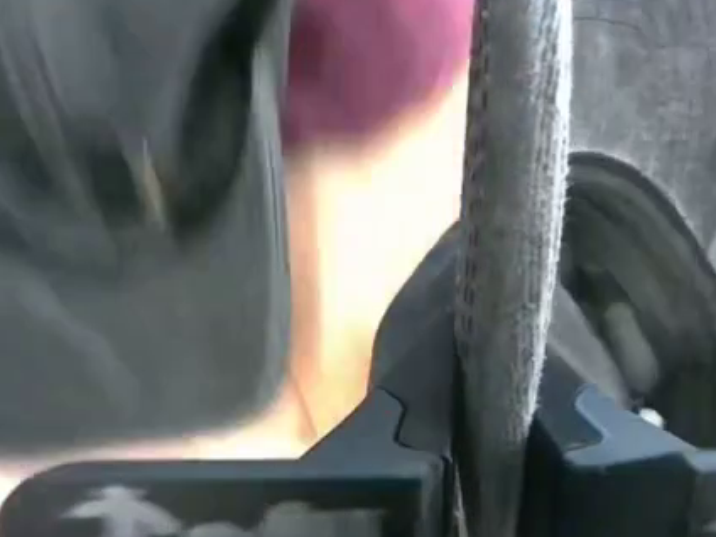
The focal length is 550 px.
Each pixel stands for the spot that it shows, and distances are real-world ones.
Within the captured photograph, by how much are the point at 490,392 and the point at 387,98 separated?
0.213 metres

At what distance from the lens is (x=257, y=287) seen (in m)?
0.253

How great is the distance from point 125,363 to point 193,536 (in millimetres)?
240

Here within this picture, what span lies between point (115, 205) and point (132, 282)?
1.38 inches

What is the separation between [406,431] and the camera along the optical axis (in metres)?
0.063

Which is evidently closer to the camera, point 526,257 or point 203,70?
point 526,257

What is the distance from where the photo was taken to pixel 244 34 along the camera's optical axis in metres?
0.234

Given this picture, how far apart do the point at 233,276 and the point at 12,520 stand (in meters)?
0.220

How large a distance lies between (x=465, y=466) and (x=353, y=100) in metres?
0.214

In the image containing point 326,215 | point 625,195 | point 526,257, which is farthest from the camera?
point 326,215

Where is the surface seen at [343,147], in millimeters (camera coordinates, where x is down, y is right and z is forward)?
(-58, -6, 266)

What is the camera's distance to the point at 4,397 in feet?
0.841

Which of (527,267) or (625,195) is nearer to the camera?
(527,267)

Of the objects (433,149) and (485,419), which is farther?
(433,149)

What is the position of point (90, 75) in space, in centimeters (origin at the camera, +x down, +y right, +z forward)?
(-7.9, -10.8, 23.6)

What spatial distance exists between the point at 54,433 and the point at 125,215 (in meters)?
0.099

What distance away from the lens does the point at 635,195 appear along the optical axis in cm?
19.1

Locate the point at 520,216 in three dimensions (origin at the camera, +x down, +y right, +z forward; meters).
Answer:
(-0.006, 0.020, 0.065)

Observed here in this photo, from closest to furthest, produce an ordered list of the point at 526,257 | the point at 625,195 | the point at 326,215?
the point at 526,257 → the point at 625,195 → the point at 326,215

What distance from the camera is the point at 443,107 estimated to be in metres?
0.264

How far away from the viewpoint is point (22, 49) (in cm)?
22.9

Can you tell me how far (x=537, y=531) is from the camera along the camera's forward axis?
66 mm

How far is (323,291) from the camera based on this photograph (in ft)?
0.849
